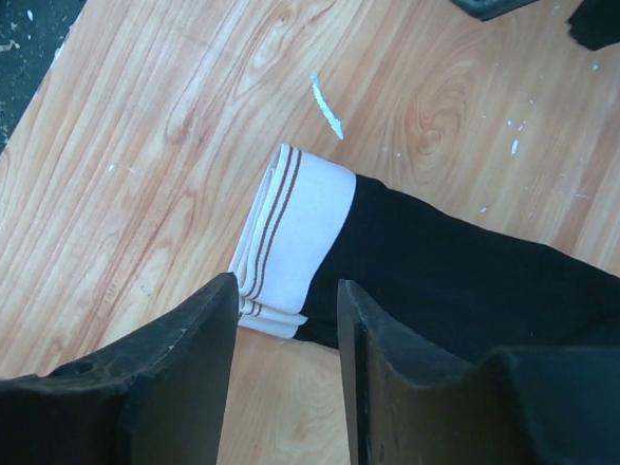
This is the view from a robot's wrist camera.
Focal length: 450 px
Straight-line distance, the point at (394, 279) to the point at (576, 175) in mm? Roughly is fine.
135 millimeters.
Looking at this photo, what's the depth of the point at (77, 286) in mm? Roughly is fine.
190 millimeters.
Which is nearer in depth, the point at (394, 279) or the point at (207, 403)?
The point at (207, 403).
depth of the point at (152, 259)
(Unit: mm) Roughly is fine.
198 millimeters.
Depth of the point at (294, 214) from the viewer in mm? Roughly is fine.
177 millimeters.
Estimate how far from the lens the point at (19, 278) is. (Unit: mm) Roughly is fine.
185 millimeters.
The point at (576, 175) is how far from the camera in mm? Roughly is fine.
255 millimeters.
